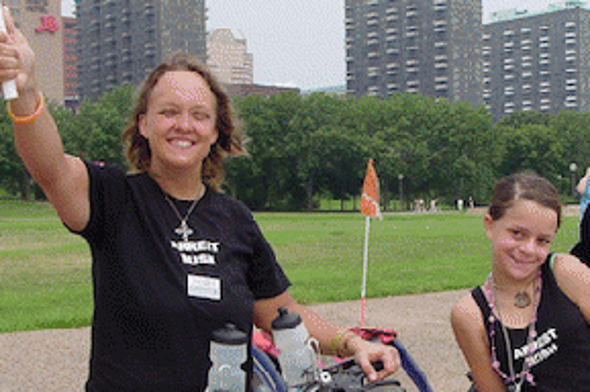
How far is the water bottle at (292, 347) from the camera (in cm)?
238.9
